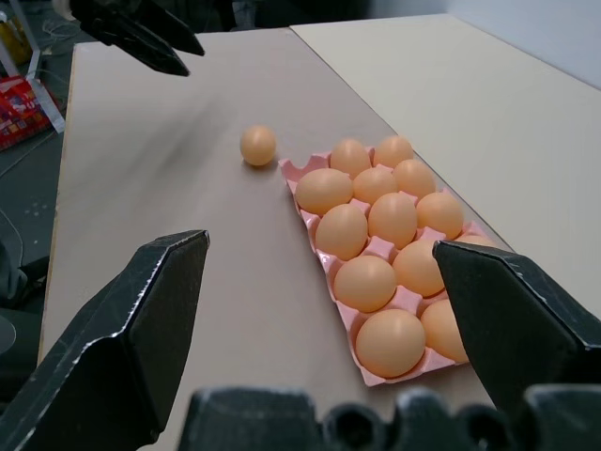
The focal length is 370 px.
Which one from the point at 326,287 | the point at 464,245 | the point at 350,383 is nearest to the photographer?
the point at 464,245

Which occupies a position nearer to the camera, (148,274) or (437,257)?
(148,274)

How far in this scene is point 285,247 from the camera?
330 mm

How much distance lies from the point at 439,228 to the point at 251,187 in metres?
0.187

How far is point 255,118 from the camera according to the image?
486 millimetres

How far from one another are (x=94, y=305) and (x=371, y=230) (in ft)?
0.849

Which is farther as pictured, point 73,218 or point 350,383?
point 73,218

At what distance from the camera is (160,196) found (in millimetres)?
363

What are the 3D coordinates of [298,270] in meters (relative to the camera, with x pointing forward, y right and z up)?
(0.313, 0.003, -0.039)

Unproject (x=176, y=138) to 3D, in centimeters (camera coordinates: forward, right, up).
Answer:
(43.8, -14.1, 10.1)

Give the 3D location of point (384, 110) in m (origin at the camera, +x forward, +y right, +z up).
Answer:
(0.527, 0.128, 0.162)

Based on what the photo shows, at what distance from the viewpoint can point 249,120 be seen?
48.1 cm

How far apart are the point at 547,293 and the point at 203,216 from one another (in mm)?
311

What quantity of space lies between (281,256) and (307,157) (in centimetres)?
15.3

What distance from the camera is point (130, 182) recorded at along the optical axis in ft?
1.232

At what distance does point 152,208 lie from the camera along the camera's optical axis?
35.0cm

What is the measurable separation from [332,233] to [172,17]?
292mm

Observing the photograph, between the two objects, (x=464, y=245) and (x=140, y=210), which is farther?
(x=140, y=210)

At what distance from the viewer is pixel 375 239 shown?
0.955 ft

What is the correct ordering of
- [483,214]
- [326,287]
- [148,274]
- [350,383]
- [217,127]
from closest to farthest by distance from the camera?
1. [148,274]
2. [350,383]
3. [326,287]
4. [483,214]
5. [217,127]

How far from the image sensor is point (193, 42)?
40.8 centimetres

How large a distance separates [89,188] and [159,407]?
355 millimetres

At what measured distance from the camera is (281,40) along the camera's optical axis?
71.9 centimetres
